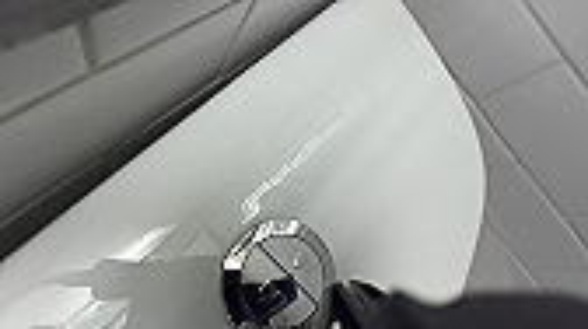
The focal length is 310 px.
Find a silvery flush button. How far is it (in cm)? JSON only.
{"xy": [278, 267], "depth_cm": 14.8}
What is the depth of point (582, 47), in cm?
22.4
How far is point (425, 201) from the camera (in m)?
0.20
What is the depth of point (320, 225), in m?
0.16
